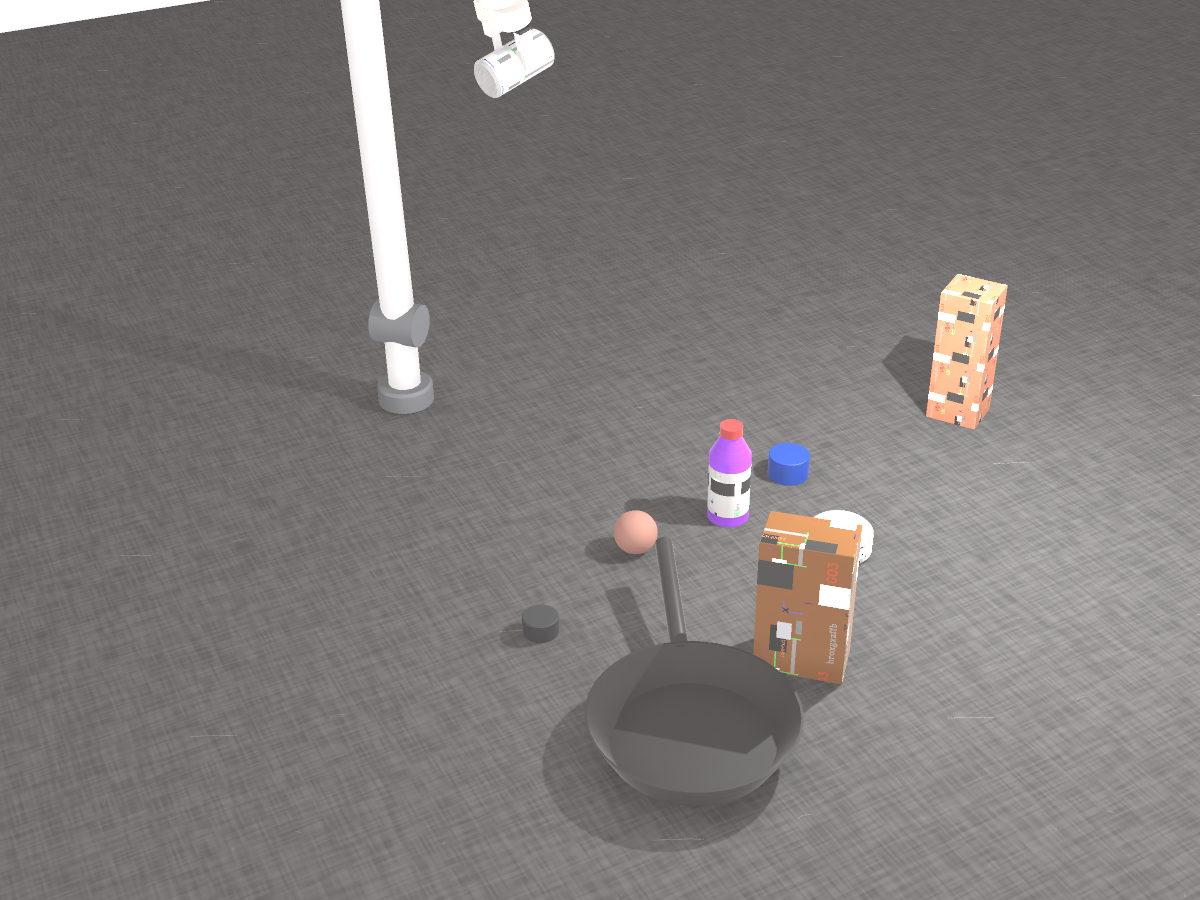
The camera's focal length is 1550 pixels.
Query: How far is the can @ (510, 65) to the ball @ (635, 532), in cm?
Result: Approximately 89 cm.
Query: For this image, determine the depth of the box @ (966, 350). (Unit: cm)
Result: Approximately 219 cm.
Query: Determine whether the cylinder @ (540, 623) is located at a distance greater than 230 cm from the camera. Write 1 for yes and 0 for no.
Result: 0
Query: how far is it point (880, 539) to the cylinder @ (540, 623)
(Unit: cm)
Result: Approximately 48 cm.
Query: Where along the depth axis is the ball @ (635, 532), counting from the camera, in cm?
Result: Approximately 197 cm.
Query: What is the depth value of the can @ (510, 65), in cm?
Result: Approximately 247 cm.
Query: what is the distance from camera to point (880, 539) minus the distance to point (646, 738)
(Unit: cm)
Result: Approximately 31 cm.
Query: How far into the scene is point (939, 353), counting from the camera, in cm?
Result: Approximately 222 cm.
